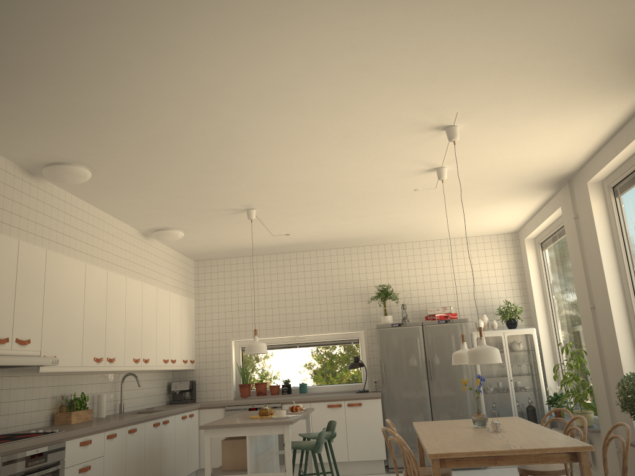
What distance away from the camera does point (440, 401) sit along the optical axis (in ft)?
21.8

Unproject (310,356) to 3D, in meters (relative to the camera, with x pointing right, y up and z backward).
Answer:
(-0.09, -1.70, -7.64)

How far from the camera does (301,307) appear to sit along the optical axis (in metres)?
7.63

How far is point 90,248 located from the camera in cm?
509

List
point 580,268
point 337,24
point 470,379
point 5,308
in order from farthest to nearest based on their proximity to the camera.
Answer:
1. point 470,379
2. point 580,268
3. point 5,308
4. point 337,24

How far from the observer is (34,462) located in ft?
12.0

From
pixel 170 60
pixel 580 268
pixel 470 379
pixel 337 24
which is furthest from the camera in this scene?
pixel 470 379

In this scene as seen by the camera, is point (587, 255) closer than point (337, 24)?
No

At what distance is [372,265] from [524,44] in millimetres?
4895

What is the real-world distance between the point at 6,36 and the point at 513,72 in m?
2.74

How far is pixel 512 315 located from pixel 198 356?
4220mm

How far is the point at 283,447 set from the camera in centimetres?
669

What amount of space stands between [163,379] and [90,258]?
280 cm

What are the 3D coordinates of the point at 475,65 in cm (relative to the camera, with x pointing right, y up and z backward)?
(91, 97, -317)

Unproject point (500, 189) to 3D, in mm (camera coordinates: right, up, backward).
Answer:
(1843, 449, -5532)

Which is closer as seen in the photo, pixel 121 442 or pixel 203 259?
pixel 121 442

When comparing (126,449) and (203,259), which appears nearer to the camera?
(126,449)

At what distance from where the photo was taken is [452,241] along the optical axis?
7.59 m

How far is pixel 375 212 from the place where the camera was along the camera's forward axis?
19.9 ft

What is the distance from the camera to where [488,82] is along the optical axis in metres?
3.38

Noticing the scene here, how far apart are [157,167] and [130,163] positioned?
0.68 ft

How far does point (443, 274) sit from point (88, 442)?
487 cm

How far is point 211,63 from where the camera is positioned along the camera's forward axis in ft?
9.76
